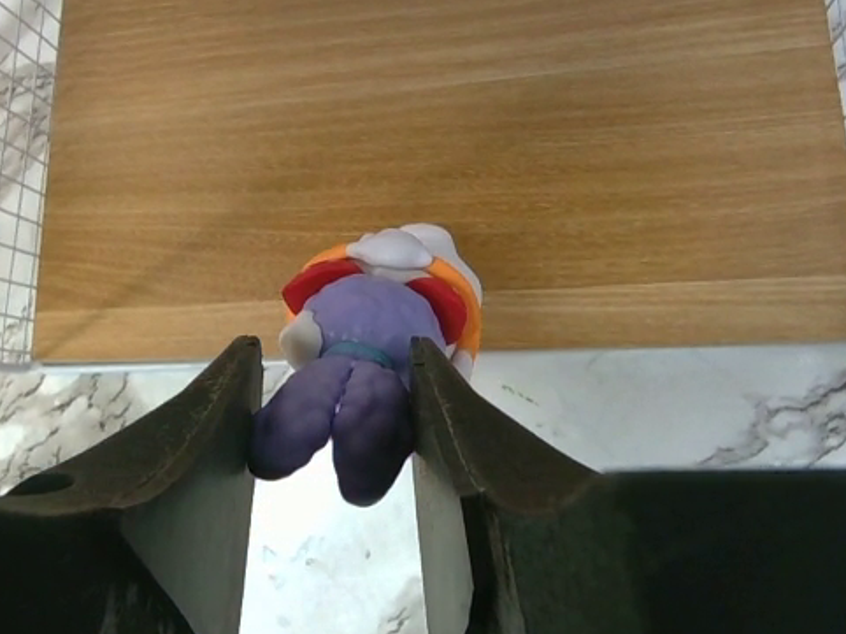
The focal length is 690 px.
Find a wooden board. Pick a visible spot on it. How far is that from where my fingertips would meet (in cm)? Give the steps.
Where the fingertips would meet: at (336, 358), depth ≈ 14.9 cm
Wooden board: at (557, 53), depth ≈ 24.2 cm
Forward = object depth - fingertip depth = 24.2 - 14.9 = 9.3 cm
Right of the fingertips ≈ 7.4 cm
Down from the fingertips ≈ -9.5 cm
Total distance = sqrt(forward^2 + right^2 + down^2) = sqrt(9.3^2 + 7.4^2 + (-9.5)^2) = 15.2 cm
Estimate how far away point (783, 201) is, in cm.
21.7
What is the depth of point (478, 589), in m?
0.06
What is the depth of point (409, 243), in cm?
17.6
